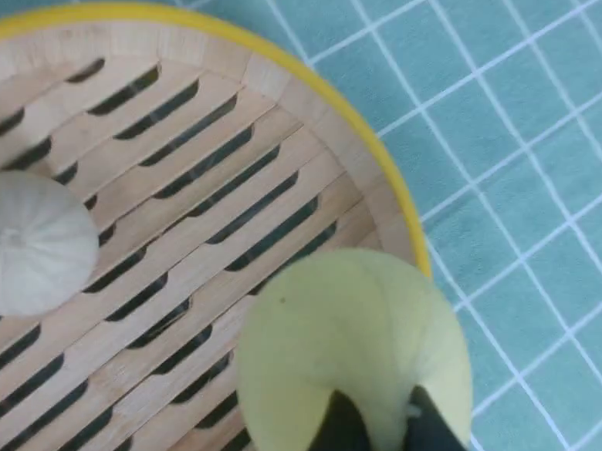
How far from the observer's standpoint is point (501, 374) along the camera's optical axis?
0.361m

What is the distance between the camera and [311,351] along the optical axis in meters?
0.116

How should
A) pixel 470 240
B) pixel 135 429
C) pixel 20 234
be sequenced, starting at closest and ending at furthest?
pixel 20 234
pixel 135 429
pixel 470 240

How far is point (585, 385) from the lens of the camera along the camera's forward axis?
1.220ft

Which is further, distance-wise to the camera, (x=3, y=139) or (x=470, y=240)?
(x=470, y=240)

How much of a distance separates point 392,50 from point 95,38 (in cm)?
15.9

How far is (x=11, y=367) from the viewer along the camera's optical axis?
0.280 meters

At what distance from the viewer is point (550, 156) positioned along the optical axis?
39.5cm

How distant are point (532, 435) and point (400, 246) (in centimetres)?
14.1

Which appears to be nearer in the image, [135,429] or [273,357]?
[273,357]

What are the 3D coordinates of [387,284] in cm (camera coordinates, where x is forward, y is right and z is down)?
(11.2, 1.4, 1.0)

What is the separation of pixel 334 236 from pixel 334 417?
221 mm

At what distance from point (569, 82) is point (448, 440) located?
36.2 centimetres

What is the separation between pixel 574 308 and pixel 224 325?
20.0 centimetres

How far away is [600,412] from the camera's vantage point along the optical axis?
14.58 inches

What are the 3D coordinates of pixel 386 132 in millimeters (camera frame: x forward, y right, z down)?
(372, 45, -50)

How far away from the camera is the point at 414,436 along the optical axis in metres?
0.094

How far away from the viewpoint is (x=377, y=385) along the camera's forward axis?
10.4 cm

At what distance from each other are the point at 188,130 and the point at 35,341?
0.360ft

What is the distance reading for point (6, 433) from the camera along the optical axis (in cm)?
27.4

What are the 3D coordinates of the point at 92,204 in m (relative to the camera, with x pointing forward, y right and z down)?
(0.301, -0.087, -0.008)

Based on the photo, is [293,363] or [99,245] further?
[99,245]

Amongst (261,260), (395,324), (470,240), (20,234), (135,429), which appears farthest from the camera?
(470,240)
